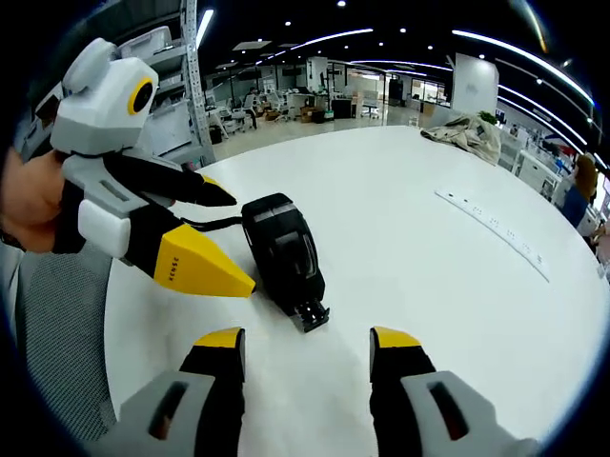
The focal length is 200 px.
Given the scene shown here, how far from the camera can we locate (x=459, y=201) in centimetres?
30.5

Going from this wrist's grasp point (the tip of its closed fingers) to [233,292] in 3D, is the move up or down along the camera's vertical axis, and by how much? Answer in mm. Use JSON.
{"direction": "up", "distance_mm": 35}

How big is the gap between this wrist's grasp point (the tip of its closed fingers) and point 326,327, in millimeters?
45

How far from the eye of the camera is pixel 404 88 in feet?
14.398

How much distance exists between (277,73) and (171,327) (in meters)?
6.683

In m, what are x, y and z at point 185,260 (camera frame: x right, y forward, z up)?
(-0.051, 0.073, -0.010)

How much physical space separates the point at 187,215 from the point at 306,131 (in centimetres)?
370.8

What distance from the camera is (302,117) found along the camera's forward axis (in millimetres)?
4098

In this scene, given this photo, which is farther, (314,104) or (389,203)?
(314,104)

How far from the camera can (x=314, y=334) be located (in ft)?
0.523

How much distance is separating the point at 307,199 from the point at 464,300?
26.3 cm

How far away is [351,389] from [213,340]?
0.366 feet

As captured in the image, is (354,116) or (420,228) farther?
(354,116)

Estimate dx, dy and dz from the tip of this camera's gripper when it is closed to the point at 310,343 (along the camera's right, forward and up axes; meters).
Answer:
(-0.003, 0.028, -0.030)

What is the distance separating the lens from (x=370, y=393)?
0.116 metres

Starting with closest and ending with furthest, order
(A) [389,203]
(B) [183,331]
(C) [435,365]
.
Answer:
(C) [435,365], (B) [183,331], (A) [389,203]

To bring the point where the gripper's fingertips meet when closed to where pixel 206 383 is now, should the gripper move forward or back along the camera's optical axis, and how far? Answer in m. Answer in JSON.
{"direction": "back", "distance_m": 0.073}

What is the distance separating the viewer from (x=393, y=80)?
437.9cm

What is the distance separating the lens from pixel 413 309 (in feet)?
0.549

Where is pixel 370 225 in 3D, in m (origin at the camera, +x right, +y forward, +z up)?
(0.083, 0.263, 0.014)

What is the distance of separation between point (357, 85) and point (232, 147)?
4.145 metres

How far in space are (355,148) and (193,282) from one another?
0.534 meters

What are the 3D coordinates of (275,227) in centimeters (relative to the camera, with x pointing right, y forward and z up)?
(-2.4, 14.5, 0.6)

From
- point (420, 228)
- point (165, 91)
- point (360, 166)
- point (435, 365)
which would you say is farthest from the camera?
point (165, 91)

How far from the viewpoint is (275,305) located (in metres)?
0.183

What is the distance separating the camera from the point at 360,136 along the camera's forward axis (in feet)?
1.988

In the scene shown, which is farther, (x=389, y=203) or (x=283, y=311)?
(x=389, y=203)
